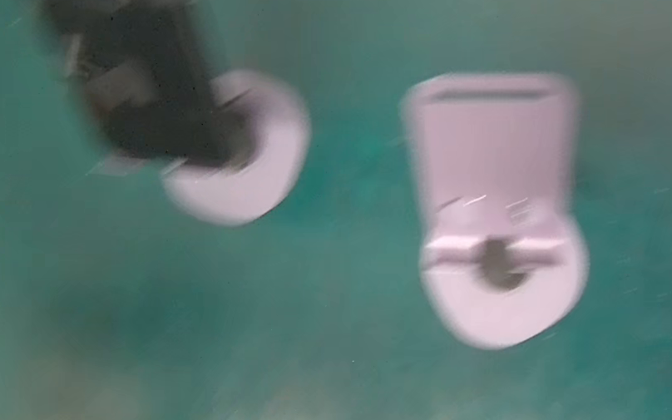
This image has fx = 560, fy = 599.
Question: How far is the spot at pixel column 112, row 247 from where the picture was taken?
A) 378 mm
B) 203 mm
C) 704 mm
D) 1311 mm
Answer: A)

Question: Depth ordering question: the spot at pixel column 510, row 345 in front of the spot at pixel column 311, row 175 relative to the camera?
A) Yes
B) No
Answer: A)

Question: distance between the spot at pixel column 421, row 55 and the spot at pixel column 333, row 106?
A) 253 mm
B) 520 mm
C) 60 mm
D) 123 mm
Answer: C)

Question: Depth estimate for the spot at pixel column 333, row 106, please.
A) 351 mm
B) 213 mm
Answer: A)

